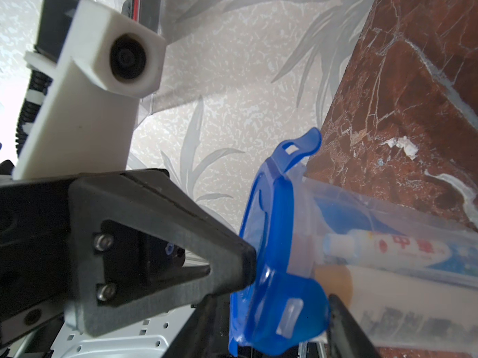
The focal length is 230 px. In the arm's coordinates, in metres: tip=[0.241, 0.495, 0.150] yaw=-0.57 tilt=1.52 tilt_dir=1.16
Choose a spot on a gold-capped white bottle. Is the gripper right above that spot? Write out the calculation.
Gold-capped white bottle: pixel (409, 305)
Going straight down, the gripper lands at: (379, 323)
Offset right in the picture ≈ 0.009 m
Offset up in the picture ≈ 0.005 m
Picture right, in the arm's axes = (cos(yaw), sin(yaw)) = (cos(-0.57), sin(-0.57)) = (0.842, -0.540)
Picture up, in the arm's axes = (-sin(yaw), cos(yaw)) = (0.540, 0.842)
Move = offset right × picture right + offset up × picture up = 0.009 × (0.842, -0.540) + 0.005 × (0.540, 0.842) = (0.010, -0.001) m
Goal = tip + move = (0.241, 0.495) + (0.010, -0.001) = (0.251, 0.494) m
Length of the move = √(0.010² + (-0.001)²) = 0.010 m
Lined up (within 0.02 m)? 0.010 < 0.02, so yes
